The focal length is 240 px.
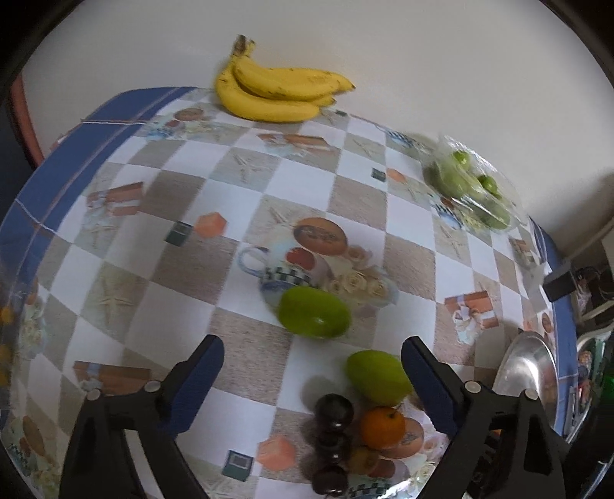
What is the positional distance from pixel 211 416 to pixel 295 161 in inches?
10.76

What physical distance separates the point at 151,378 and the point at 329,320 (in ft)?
0.481

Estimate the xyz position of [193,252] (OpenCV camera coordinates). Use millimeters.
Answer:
(-104, -16, 190)

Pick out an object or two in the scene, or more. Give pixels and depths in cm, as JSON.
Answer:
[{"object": "orange", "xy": [383, 427], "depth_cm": 13.3}]

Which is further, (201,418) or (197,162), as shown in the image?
(197,162)

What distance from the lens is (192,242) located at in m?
0.193

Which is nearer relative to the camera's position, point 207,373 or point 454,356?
point 207,373

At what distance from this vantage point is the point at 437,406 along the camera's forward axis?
7.2 centimetres

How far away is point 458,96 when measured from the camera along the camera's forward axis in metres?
0.266

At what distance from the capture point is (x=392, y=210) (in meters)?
0.259

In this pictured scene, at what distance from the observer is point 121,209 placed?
0.620 feet

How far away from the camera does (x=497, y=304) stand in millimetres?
243

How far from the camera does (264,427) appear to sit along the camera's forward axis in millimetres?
144

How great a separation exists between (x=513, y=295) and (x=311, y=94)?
0.422 metres

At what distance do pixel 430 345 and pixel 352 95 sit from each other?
15.89 inches

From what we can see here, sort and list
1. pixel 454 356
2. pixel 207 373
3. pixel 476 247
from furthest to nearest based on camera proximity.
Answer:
pixel 476 247
pixel 454 356
pixel 207 373

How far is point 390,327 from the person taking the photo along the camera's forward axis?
199 millimetres

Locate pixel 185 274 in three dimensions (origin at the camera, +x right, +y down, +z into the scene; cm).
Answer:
(-10.7, 0.4, 18.0)
